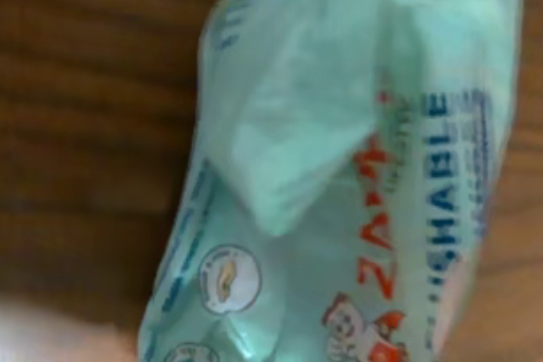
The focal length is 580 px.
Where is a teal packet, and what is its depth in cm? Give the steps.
Pixel: (359, 43)
Opposite edges: (183, 197), (476, 259)
Size in pixels = √((476 - 183)² + (259 - 197)²) = 299 px
Actual size ≈ 4.6 cm
Distance = focal length × actual size / size in pixels = 580 × 4.6 / 299 = 8.9 cm
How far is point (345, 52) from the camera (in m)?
0.084
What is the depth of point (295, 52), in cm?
8.4
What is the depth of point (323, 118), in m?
0.083
